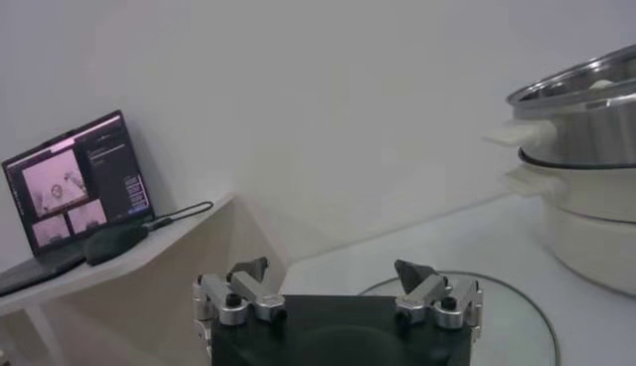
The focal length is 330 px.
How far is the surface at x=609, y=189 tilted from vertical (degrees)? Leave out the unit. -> 7
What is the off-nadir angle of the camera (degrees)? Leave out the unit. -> 78
